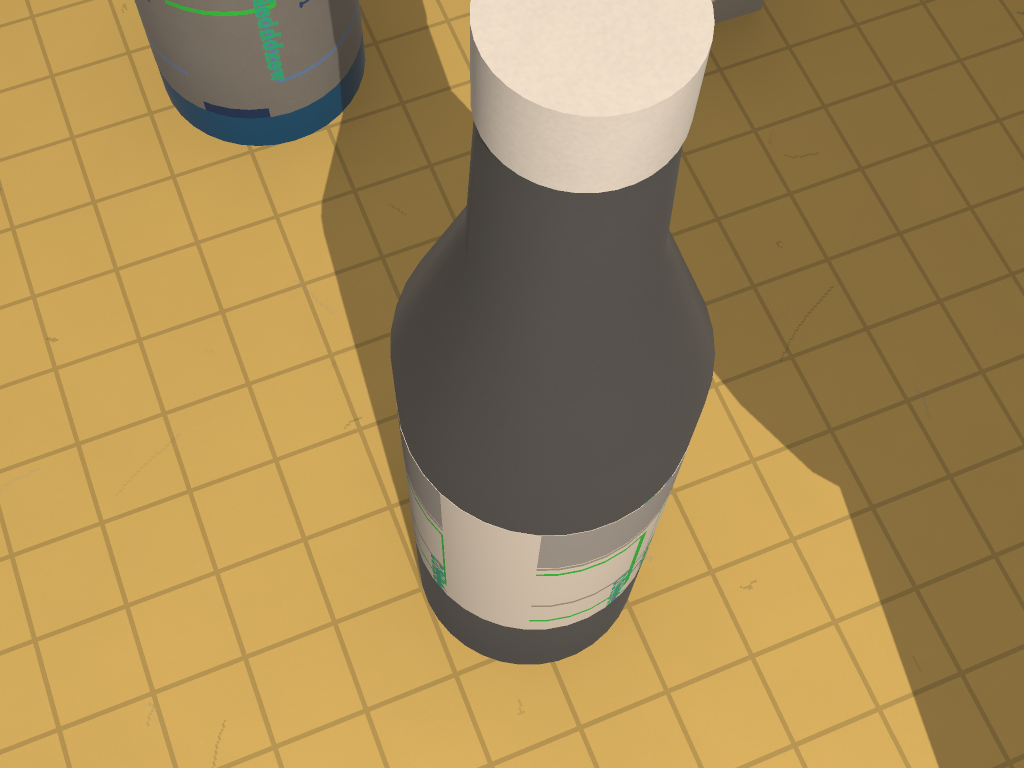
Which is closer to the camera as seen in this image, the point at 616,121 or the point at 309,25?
the point at 616,121

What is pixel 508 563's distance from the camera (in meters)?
0.281

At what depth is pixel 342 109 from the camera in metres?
0.435

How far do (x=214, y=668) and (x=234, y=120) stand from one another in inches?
6.53

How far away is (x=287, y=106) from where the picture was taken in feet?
1.359

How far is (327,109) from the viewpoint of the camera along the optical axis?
0.428m

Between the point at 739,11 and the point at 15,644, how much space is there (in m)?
0.297

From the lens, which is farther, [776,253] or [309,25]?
[776,253]

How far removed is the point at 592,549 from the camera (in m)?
0.274

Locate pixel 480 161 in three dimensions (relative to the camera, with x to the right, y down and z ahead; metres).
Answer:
(-0.004, -0.030, 0.187)

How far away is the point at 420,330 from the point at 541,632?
0.123m

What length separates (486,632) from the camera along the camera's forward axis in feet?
1.121

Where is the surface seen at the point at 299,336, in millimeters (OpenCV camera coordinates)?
(-63, -14, 404)

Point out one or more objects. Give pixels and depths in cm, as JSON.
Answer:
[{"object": "bottle", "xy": [556, 325], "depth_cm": 21.0}]

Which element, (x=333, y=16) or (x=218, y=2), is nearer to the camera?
(x=218, y=2)

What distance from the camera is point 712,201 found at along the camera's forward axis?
42.6 cm

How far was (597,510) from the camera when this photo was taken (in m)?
0.251

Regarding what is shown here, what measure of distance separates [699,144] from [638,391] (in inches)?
8.88
